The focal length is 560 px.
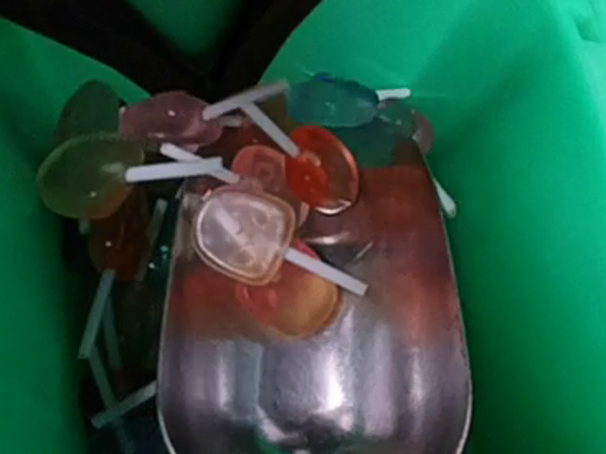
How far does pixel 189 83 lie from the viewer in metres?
0.117

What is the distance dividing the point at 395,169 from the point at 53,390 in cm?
8.6

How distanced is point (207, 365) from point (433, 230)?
5.3cm

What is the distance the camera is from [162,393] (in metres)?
0.096

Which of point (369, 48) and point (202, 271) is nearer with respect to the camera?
point (202, 271)

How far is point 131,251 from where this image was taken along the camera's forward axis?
120 mm

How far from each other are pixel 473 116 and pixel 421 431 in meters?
0.081

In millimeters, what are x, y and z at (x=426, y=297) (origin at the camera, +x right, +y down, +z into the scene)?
(24, 14, 108)

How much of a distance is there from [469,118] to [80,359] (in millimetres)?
116

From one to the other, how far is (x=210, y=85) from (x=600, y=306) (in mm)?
93

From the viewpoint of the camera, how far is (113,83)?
0.394ft

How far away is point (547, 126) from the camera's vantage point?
0.107 m

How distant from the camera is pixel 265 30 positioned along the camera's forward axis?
10.2 centimetres

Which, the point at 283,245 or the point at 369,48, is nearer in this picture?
the point at 283,245

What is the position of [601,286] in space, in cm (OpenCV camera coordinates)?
(5.8, 1.1, 9.7)

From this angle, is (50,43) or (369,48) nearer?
(50,43)

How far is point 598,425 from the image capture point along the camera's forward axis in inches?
3.94

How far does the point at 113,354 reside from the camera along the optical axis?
13.0 cm

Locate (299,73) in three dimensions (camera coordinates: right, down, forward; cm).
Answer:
(-0.1, -3.7, 13.2)

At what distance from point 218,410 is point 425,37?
9.6cm

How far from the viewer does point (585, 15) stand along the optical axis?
0.097 m
